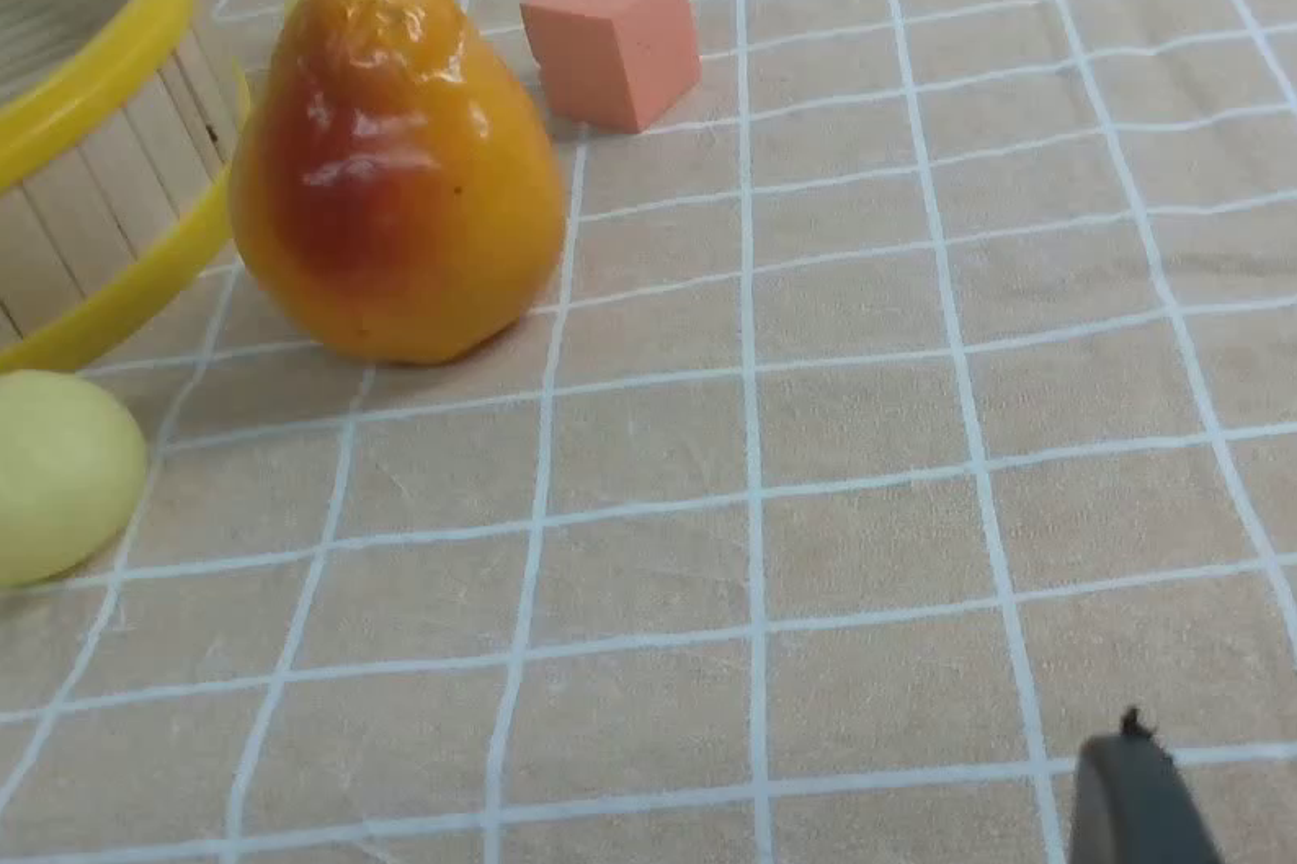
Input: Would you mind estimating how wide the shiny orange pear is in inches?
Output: ~2.9 inches
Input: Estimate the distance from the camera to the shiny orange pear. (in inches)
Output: ~12.6 inches
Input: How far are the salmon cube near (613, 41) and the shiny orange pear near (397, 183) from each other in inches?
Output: ~4.4 inches
